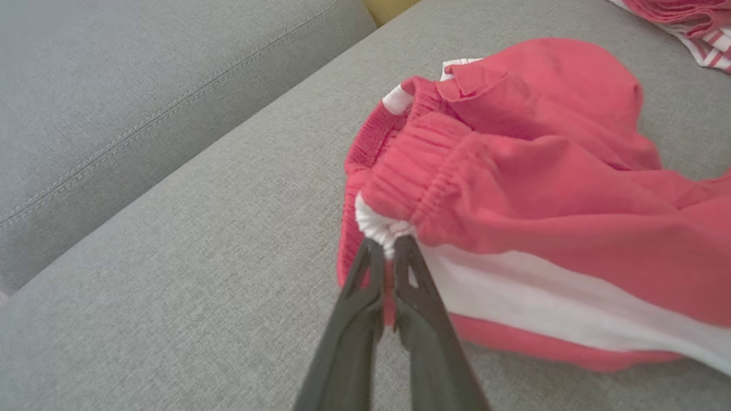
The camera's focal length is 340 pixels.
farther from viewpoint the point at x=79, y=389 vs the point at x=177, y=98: point at x=177, y=98
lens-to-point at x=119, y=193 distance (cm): 36
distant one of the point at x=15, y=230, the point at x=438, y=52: point at x=15, y=230
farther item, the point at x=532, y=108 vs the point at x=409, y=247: point at x=532, y=108
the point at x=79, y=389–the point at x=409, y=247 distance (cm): 19
